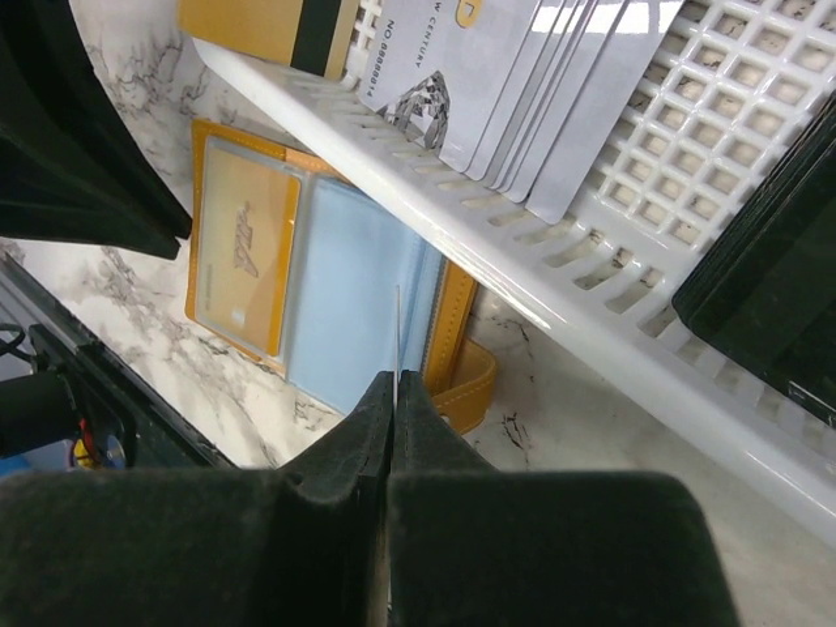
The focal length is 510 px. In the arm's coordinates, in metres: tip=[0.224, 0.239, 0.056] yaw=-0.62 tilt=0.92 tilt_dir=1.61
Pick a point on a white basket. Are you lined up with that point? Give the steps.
White basket: pixel (736, 81)
Going straight down, the gripper lands at: (473, 355)
Offset right in the picture ≈ 0.073 m
Offset up in the picture ≈ 0.078 m
Picture right, in the arm's axes = (cos(yaw), sin(yaw)) = (cos(-0.62), sin(-0.62)) = (0.814, -0.581)
Picture up, in the arm's axes = (-sin(yaw), cos(yaw)) = (0.581, 0.814)
Move = offset right * picture right + offset up * picture up = 0.073 * (0.814, -0.581) + 0.078 * (0.581, 0.814) = (0.105, 0.021) m
Target = tip + move = (0.224, 0.239) + (0.105, 0.021) = (0.329, 0.260) m
Distance to move = sqrt(0.105^2 + 0.021^2) = 0.107 m
Lined up (within 0.02 m)? 0.107 >= 0.02, so no
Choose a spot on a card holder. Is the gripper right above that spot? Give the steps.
Card holder: pixel (301, 260)
Going straight down, the gripper lands at: (473, 355)
Offset right in the picture ≈ -0.080 m
Offset up in the picture ≈ 0.030 m
Picture right, in the arm's axes = (cos(yaw), sin(yaw)) = (cos(-0.62), sin(-0.62)) = (0.814, -0.581)
Picture up, in the arm's axes = (-sin(yaw), cos(yaw)) = (0.581, 0.814)
Move = offset right * picture right + offset up * picture up = -0.080 * (0.814, -0.581) + 0.030 * (0.581, 0.814) = (-0.048, 0.071) m
Target = tip + move = (0.224, 0.239) + (-0.048, 0.071) = (0.176, 0.310) m
Distance to move = sqrt((-0.048)^2 + 0.071^2) = 0.086 m
Lined up (within 0.02 m)? 0.086 >= 0.02, so no
